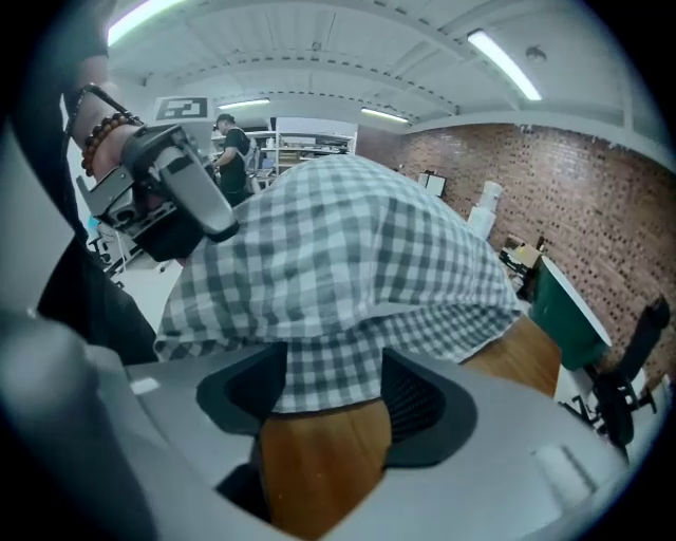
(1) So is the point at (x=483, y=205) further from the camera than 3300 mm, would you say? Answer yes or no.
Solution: No
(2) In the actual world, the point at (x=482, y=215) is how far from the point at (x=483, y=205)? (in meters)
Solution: About 0.182 m.
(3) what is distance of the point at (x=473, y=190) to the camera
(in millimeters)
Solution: Looks like 2296 mm.
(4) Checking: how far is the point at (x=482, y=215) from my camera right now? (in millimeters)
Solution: It's about 1923 mm away.
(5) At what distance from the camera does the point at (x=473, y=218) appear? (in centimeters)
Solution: The depth is 207.1 cm.
